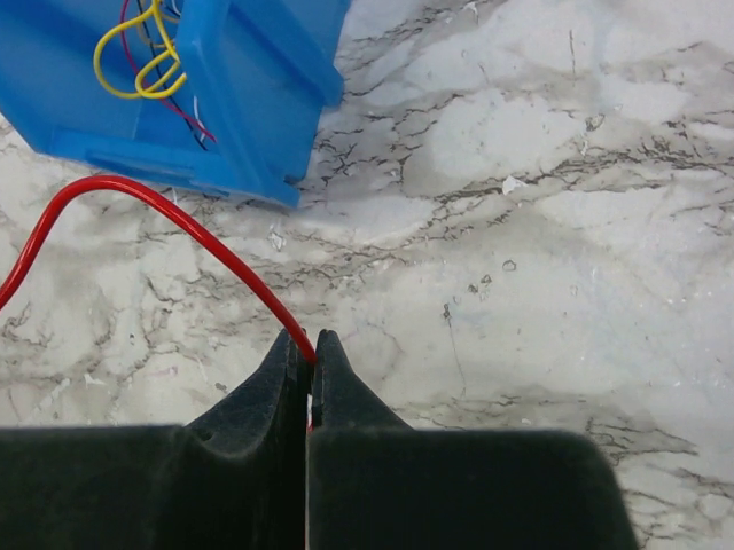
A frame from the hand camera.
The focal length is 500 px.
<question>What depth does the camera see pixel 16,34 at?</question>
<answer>0.228 meters</answer>
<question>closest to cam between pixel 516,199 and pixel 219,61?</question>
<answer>pixel 219,61</answer>
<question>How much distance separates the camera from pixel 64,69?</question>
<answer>0.253 meters</answer>
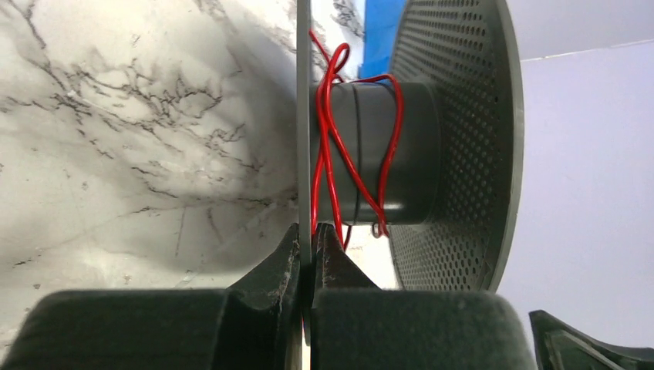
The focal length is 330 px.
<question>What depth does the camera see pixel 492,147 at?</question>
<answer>0.109 meters</answer>
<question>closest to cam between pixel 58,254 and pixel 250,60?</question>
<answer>pixel 58,254</answer>
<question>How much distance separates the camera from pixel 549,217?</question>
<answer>0.739 meters</answer>
